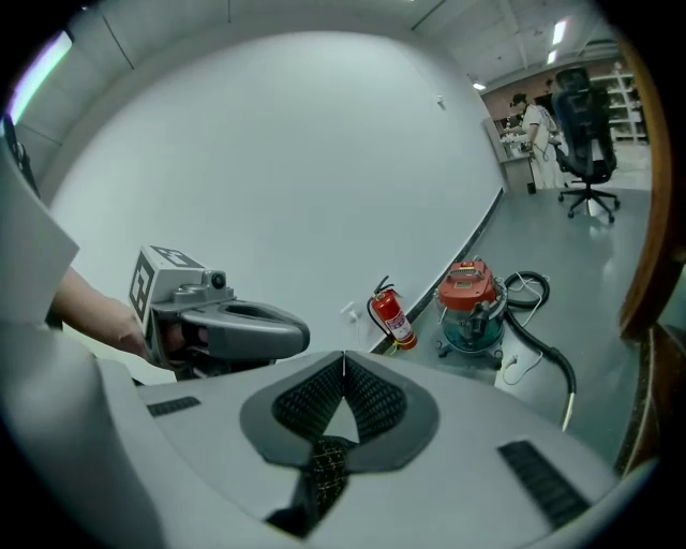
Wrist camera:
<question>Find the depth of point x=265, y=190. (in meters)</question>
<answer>0.612</answer>
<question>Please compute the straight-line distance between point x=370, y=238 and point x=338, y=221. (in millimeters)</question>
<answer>197</answer>
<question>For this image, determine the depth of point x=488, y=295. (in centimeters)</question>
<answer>45.8</answer>
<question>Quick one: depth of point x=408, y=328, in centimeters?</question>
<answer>85.8</answer>
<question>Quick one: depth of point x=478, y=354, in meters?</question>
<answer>0.572</answer>
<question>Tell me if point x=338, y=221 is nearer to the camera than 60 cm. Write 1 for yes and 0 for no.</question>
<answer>0</answer>
